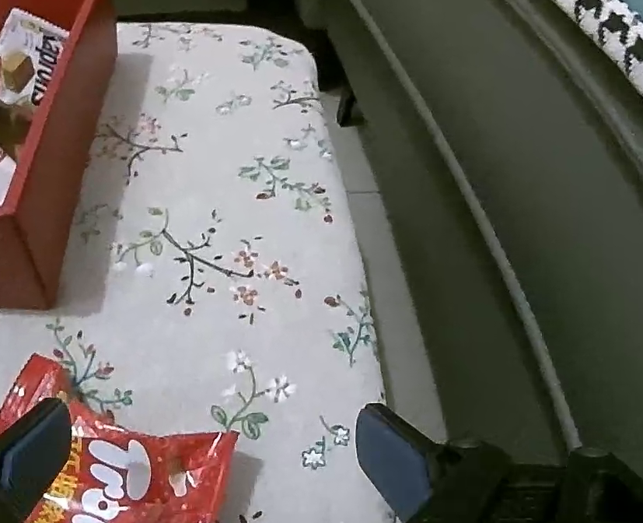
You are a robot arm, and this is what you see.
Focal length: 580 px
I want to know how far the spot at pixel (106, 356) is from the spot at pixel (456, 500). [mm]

It's about 186 millimeters.

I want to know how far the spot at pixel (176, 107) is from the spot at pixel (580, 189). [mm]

It's about 218 millimeters.

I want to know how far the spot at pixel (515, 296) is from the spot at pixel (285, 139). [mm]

It's about 148 millimeters.

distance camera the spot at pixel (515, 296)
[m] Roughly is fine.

About 0.29 meters.

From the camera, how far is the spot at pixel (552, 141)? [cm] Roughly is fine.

It's about 24 centimeters away.

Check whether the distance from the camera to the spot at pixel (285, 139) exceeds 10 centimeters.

yes

